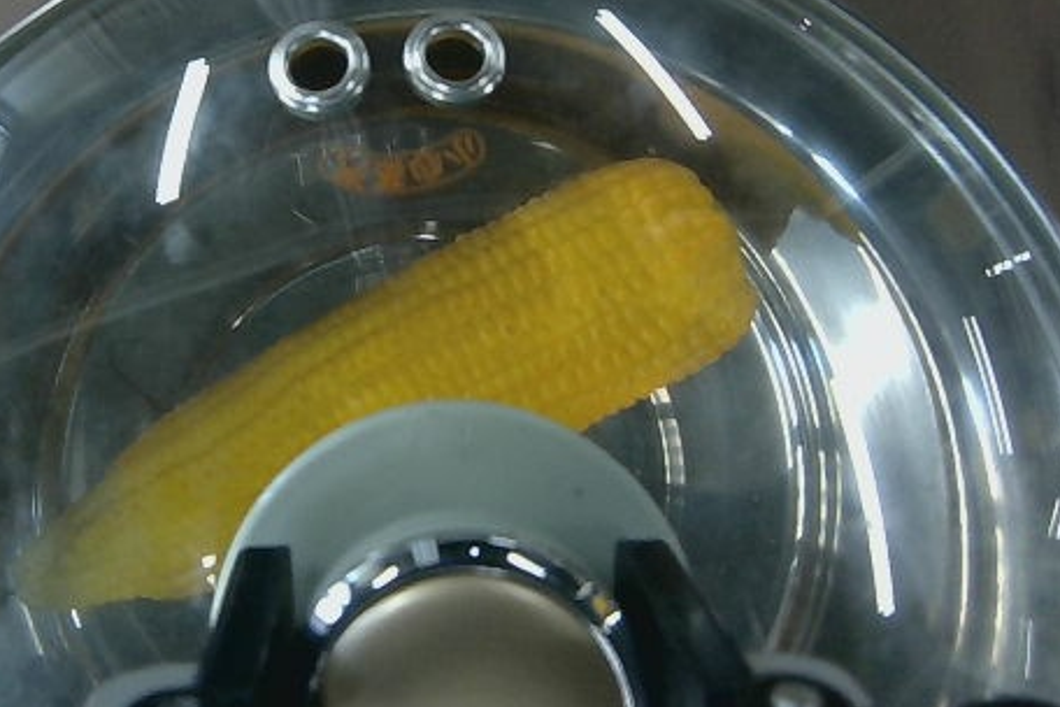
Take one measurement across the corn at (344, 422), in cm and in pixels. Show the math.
Actual size ≈ 17.1 cm
Opposite edges: (19, 589), (731, 225)
Apparent size = sqrt((731 - 19)^2 + (589 - 225)^2) = 800 px
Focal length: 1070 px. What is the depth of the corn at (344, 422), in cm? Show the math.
Distance from the camera = focal length * actual size / apparent size = 1070 * 17.1 / 800 = 22.9 cm
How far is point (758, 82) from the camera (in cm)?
20.6
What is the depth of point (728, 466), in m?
0.257
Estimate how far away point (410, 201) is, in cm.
26.8
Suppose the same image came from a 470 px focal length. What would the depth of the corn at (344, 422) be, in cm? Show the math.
Distance from the camera = focal length * actual size / apparent size = 470 * 17.1 / 800 = 10.0 cm
